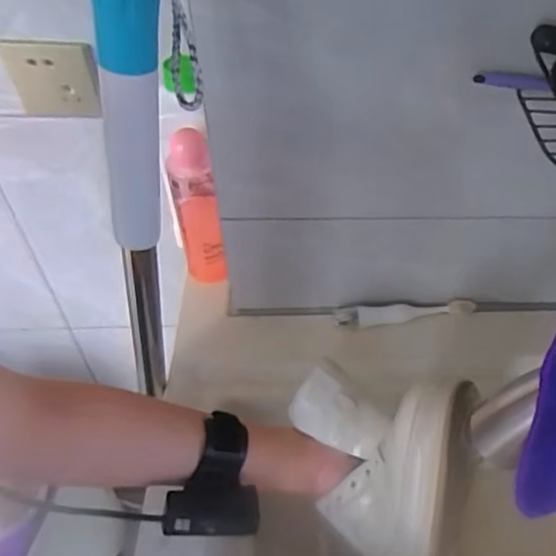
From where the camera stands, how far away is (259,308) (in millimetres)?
697

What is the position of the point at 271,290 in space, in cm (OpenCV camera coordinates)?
(-0.3, 1.4, 67.2)

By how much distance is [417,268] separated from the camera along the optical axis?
64.3 centimetres

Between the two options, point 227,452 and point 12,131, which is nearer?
point 227,452

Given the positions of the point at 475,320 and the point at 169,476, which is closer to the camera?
the point at 169,476

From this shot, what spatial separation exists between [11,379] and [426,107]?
38.3 centimetres

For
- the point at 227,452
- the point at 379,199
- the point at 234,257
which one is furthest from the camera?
the point at 234,257

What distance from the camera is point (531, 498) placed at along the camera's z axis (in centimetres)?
34.7

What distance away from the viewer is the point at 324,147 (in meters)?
0.538

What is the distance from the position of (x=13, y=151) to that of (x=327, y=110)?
44.9cm

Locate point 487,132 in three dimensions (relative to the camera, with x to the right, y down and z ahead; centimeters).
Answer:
(19.0, -13.2, 50.0)

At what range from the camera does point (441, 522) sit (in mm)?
464

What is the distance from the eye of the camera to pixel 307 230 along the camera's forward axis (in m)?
0.608

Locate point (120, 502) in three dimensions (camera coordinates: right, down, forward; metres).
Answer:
(-0.366, 0.543, 1.499)

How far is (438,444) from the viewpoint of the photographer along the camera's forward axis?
436 mm

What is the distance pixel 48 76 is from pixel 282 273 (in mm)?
334

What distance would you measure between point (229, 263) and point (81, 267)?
0.381 metres

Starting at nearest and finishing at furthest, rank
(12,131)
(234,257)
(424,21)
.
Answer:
(424,21) → (234,257) → (12,131)

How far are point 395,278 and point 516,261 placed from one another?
0.141 meters

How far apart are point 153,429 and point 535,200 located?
16.35 inches

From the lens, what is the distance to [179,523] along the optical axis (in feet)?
1.504

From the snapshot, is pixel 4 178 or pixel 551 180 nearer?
pixel 551 180

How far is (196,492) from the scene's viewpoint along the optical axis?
463mm
